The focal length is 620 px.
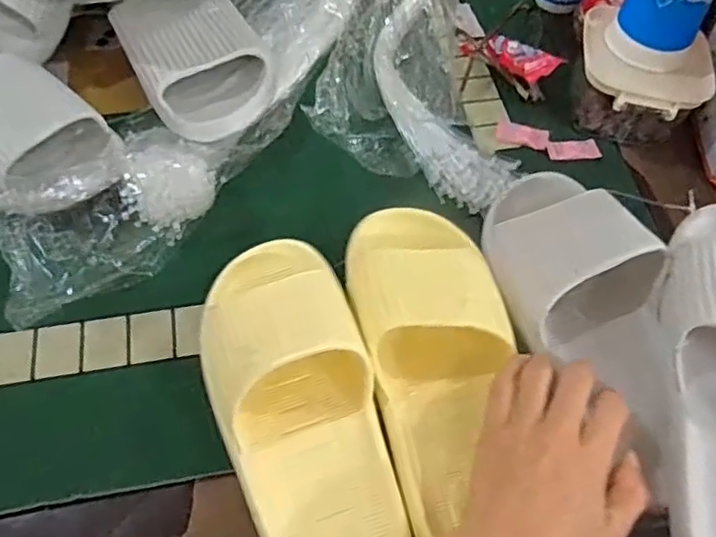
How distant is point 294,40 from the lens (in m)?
0.574

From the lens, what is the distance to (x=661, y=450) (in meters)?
0.386

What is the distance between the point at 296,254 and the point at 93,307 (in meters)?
0.150

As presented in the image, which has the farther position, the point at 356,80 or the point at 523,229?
the point at 356,80

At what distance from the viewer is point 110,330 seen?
446 mm

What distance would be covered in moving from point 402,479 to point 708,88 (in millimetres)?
404

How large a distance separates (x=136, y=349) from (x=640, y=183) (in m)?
0.431

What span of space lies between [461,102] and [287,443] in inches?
13.55

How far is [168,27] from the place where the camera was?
20.48 inches

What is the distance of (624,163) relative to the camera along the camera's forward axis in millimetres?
537

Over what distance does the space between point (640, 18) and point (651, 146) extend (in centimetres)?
10.9

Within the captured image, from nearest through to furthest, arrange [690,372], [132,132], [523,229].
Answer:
[690,372] < [523,229] < [132,132]

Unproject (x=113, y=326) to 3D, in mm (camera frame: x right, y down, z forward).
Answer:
(-173, 41, 448)

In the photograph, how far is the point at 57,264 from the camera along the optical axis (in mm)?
426

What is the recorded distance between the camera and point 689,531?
34.4cm

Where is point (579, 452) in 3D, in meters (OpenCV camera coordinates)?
(0.125, 0.104, 0.344)

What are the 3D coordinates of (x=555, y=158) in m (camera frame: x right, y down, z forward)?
(0.173, -0.096, 0.539)

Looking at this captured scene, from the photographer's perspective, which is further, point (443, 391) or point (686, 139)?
point (686, 139)

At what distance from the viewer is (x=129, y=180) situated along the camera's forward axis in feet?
1.477

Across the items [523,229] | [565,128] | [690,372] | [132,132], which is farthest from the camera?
[565,128]

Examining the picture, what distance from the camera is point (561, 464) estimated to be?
33.8cm

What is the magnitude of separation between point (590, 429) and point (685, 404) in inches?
2.74

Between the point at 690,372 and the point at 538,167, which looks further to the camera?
the point at 538,167
